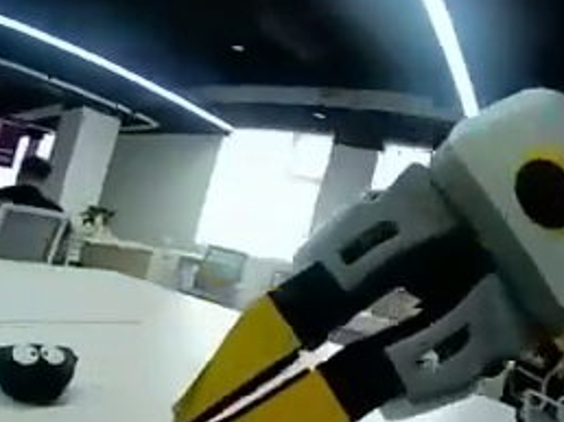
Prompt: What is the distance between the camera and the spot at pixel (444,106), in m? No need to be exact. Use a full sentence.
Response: The depth of the spot at pixel (444,106) is 4.41 m.

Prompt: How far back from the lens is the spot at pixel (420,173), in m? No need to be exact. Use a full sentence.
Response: The depth of the spot at pixel (420,173) is 0.18 m.

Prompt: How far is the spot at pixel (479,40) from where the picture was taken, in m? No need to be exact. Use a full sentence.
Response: The depth of the spot at pixel (479,40) is 3.04 m.

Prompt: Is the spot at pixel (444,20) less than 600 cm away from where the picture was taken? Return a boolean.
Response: true

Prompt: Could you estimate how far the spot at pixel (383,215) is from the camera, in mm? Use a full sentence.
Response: The spot at pixel (383,215) is at a depth of 165 mm.

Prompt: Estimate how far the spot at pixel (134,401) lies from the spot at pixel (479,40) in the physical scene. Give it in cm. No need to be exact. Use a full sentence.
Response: The spot at pixel (134,401) lies at a distance from the spot at pixel (479,40) of about 344 cm.

